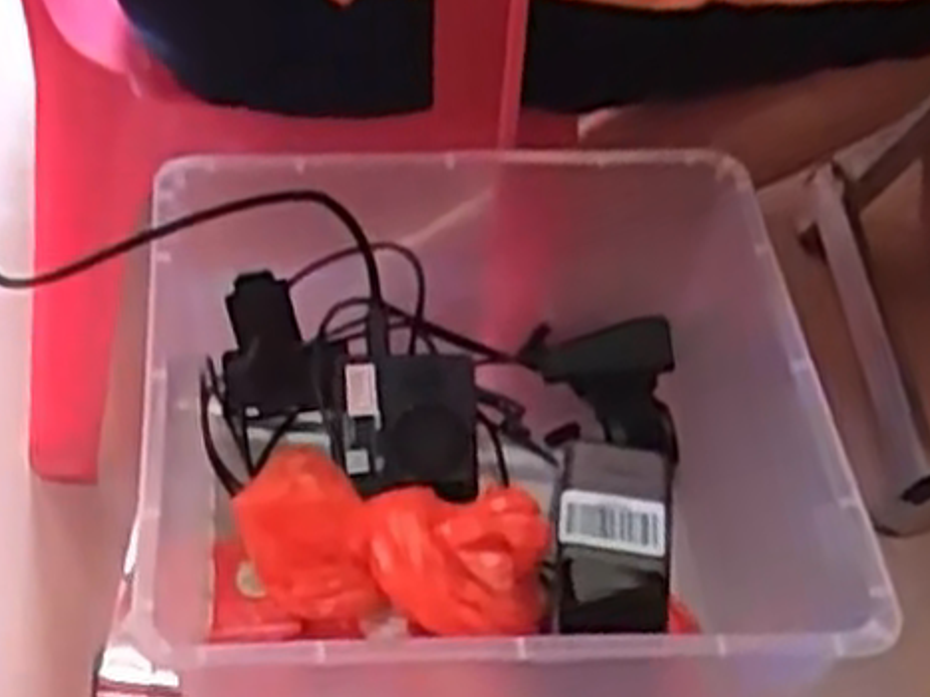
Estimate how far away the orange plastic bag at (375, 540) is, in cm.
71.3
